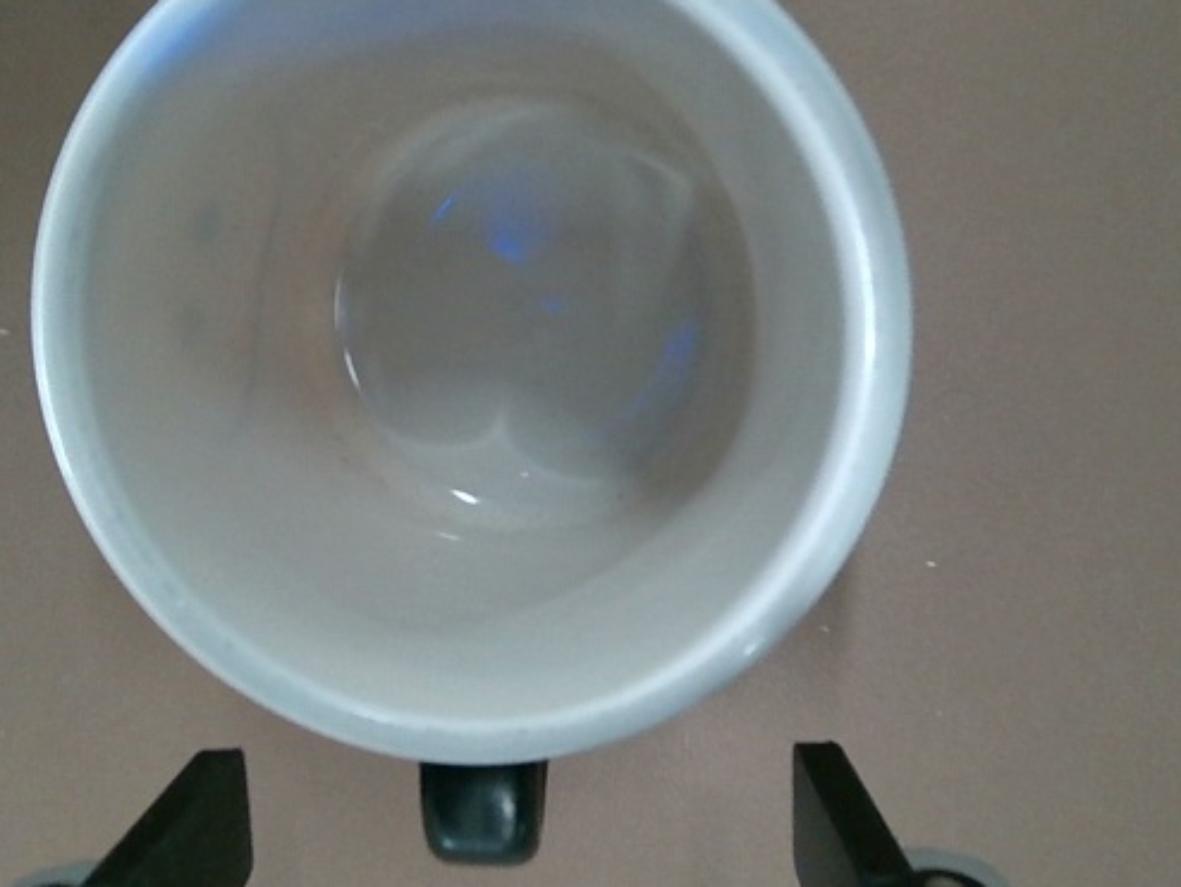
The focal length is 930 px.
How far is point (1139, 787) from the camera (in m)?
0.199
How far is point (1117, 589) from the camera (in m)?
0.193
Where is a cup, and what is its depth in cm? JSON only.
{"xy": [469, 280], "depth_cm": 18.4}
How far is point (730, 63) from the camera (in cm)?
10.5
